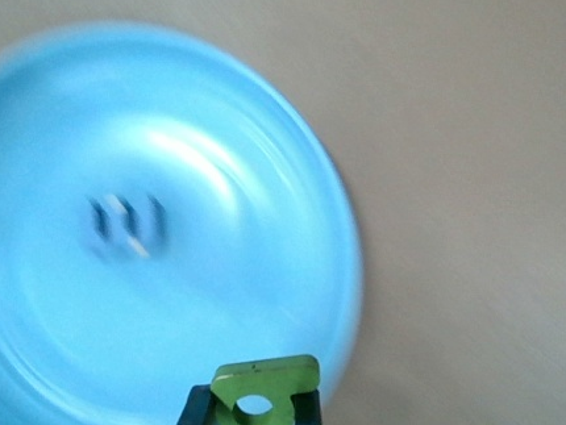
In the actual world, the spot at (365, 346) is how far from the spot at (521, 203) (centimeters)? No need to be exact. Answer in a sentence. Measured in 3D, the distance from the spot at (365, 346) to the spot at (521, 203) is 9 cm.
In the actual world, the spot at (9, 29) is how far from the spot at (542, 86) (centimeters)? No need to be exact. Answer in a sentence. Measured in 3D, the distance from the spot at (9, 29) to the spot at (542, 86) is 24 cm.
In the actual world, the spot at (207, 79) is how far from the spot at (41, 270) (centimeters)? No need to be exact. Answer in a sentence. Measured in 3D, the distance from the spot at (207, 79) to the spot at (41, 270) is 12 cm.
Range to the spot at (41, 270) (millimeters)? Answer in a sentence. Relative to the camera, the spot at (41, 270) sits at a depth of 237 mm.
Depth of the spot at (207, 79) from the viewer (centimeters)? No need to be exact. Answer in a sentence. The camera is separated from the spot at (207, 79) by 22 cm.
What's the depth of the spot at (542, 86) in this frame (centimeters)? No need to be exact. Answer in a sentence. The z-distance from the camera to the spot at (542, 86) is 22 cm.
